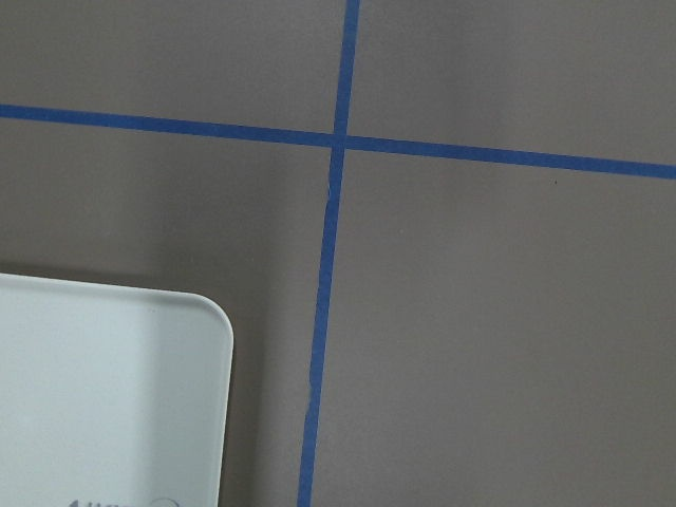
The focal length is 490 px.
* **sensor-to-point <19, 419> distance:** 0.368 m
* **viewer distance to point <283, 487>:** 0.373 m
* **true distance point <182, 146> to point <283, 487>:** 0.271 m
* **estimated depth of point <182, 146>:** 0.368 m
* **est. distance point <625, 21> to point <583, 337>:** 0.240 m
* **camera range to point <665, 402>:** 0.371 m
